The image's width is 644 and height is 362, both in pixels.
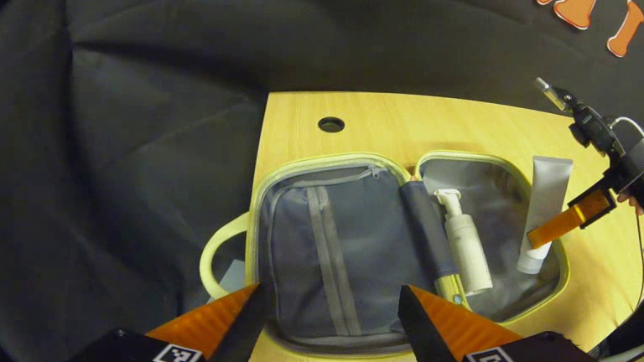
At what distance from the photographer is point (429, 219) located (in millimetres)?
325

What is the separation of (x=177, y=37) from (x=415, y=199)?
53.5 cm

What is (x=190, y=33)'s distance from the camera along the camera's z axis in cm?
39.1

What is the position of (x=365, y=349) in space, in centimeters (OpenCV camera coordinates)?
(4.7, 22.2, 25.0)

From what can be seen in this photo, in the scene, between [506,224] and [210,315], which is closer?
[210,315]

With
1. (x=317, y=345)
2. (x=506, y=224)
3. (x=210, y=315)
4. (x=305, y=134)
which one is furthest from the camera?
(x=305, y=134)

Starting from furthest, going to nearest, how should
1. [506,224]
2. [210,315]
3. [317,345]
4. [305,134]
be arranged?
1. [305,134]
2. [506,224]
3. [317,345]
4. [210,315]

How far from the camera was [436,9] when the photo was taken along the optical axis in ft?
1.247

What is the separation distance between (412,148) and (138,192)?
2.401 feet

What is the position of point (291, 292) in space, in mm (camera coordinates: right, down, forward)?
(-39, 155, 303)

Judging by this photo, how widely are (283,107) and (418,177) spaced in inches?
14.69

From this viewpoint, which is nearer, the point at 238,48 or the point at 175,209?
the point at 238,48

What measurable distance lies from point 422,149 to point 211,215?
65.6 centimetres

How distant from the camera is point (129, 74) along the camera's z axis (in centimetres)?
43.4

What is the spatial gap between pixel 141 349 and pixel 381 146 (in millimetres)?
533

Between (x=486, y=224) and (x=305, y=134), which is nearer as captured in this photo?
(x=486, y=224)

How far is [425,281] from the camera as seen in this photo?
0.969ft

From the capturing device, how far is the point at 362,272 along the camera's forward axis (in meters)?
0.316

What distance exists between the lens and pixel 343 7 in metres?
0.386

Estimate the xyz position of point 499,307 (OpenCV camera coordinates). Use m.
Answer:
(0.251, 0.207, 0.281)

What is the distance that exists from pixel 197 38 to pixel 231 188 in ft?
1.603

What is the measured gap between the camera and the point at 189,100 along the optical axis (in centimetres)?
53.9

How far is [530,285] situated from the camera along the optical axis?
29.3cm
